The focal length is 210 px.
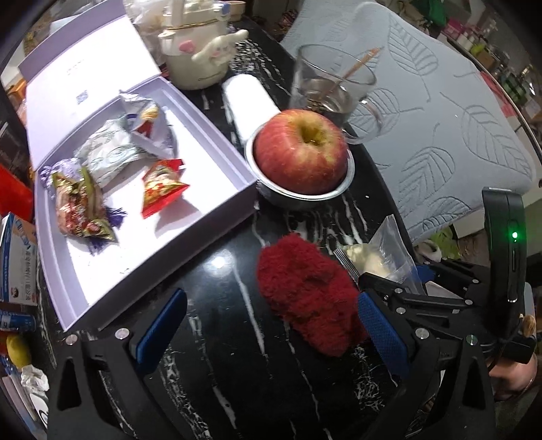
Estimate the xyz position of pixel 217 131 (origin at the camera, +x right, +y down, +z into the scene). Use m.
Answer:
(-0.047, -0.086, 0.167)

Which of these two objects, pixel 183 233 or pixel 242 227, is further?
pixel 242 227

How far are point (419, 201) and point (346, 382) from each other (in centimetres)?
29.9

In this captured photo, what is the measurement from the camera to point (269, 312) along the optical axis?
0.584 ft

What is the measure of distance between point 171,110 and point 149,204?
0.16 metres

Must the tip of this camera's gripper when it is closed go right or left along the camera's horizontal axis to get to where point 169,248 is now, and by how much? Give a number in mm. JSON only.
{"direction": "left", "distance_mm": 73}

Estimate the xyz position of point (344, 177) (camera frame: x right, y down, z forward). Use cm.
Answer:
(6.3, -4.4, 16.5)

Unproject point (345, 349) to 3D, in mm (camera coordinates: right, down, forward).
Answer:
(56, 90, 128)

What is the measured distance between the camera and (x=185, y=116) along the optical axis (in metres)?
0.20

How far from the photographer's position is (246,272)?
0.19m

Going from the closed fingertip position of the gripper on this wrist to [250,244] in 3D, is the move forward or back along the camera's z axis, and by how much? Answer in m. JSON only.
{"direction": "forward", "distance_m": 0.065}

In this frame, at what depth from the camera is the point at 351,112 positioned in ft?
0.63

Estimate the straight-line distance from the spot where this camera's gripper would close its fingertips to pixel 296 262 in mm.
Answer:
23

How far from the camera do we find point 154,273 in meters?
0.15

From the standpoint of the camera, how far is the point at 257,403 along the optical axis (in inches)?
5.78

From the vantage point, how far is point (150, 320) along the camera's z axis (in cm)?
7.5

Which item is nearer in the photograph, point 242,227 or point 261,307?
point 261,307

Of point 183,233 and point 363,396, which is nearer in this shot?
point 183,233

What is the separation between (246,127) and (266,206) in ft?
0.30

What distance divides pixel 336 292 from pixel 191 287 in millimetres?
125

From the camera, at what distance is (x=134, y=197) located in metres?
0.19

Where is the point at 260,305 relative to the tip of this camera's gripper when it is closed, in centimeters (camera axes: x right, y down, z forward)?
(-0.8, 3.4, 4.8)

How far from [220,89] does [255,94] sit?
0.08m

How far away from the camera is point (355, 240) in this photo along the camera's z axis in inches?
8.29
